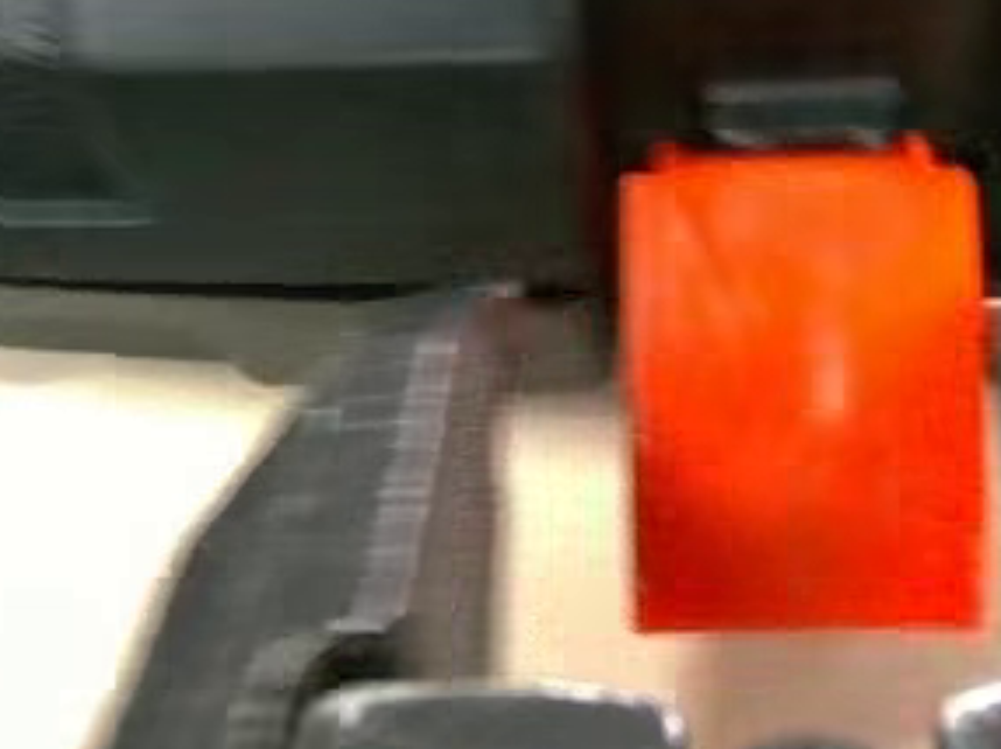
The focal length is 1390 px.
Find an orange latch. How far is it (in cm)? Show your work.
Position in the image: (810, 376)
Endpoints: (798, 151), (812, 630)
Apparent span = sqrt((812 - 798)^2 + (630 - 151)^2) = 479 px
Physical span ≈ 3.7 cm
Distance from the camera = focal length * physical span / apparent span = 1390 * 3.7 / 479 = 10.7 cm
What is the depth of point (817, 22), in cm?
10.9
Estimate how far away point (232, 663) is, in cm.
6.6
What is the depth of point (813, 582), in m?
0.107
